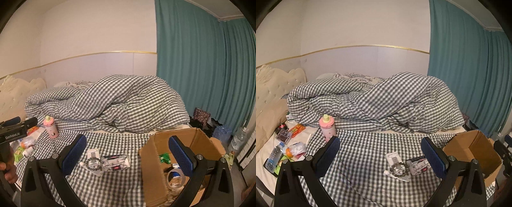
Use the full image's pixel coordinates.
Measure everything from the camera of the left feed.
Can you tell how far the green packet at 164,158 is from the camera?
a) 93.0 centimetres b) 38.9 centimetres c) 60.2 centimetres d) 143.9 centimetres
b
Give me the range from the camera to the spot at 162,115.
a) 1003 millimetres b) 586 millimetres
b
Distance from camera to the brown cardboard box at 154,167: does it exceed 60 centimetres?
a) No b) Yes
a
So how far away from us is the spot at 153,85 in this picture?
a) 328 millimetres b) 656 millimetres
b
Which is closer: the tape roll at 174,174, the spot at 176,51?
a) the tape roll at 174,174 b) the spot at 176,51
a
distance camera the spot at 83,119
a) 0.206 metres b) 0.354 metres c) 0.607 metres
c
